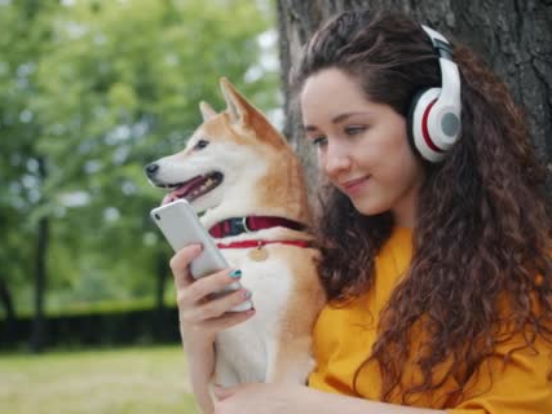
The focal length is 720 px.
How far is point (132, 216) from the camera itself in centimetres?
1901

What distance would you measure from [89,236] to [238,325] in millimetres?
18642

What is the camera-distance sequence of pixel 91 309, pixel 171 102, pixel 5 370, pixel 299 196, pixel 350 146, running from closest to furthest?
pixel 350 146
pixel 299 196
pixel 5 370
pixel 171 102
pixel 91 309

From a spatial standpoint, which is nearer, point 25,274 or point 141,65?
point 141,65

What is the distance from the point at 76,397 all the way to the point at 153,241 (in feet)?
35.3

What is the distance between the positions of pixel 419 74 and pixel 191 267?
72cm

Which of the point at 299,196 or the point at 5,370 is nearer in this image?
the point at 299,196

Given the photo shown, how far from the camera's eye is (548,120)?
6.81 feet

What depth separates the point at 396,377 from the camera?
1.68 m

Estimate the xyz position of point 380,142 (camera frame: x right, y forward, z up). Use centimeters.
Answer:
(25, 173, 15)

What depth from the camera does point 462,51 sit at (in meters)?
1.92

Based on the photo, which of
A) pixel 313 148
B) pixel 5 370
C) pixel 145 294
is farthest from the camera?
pixel 145 294

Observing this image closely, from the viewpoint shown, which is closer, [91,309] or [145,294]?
[91,309]

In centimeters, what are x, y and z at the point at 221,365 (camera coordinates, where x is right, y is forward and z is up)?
(-15, 193, -43)

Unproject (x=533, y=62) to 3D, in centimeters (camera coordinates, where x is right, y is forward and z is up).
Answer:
(74, 210, 41)

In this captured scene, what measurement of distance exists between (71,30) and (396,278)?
1865cm

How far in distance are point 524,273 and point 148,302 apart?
820 inches

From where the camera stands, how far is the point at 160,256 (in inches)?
816

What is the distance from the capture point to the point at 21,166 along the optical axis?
20.4 metres

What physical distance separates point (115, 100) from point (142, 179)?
81.8 inches

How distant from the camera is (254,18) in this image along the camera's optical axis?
19024 millimetres

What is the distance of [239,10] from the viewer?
19148mm

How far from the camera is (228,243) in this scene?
1918 millimetres
